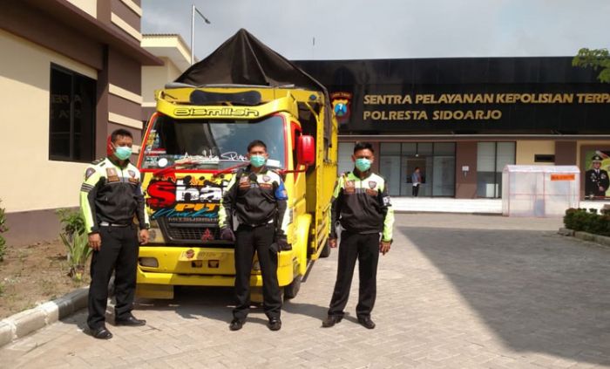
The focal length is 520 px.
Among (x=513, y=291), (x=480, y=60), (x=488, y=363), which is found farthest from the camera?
(x=480, y=60)

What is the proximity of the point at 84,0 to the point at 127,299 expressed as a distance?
8294mm

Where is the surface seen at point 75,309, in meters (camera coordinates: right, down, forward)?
(-2.66, 1.44, 6.04)

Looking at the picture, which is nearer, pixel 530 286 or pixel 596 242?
pixel 530 286

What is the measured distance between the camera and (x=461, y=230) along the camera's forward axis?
1592 cm

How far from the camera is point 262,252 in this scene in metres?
5.44

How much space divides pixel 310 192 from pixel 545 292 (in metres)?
3.62

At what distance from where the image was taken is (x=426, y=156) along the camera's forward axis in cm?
3036

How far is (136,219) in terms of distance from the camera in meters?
5.77

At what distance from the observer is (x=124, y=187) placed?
5207 millimetres

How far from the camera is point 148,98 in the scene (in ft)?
95.1

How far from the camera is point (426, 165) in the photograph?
1195 inches

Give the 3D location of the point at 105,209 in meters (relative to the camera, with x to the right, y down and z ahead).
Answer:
(-1.96, 0.25, 5.12)

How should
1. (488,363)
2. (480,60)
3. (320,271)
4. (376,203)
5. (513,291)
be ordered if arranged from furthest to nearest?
1. (480,60)
2. (320,271)
3. (513,291)
4. (376,203)
5. (488,363)

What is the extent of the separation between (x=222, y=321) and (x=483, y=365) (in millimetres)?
2741

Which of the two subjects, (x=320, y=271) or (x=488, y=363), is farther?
(x=320, y=271)

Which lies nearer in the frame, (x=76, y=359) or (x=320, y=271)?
(x=76, y=359)

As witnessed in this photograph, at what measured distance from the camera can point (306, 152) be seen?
6117 millimetres

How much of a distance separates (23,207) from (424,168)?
24.2 meters

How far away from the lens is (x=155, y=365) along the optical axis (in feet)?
14.4

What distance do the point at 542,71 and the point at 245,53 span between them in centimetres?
2501

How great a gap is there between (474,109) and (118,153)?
88.2 ft

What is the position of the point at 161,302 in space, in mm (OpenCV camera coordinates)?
(-1801, 1478, 6555)
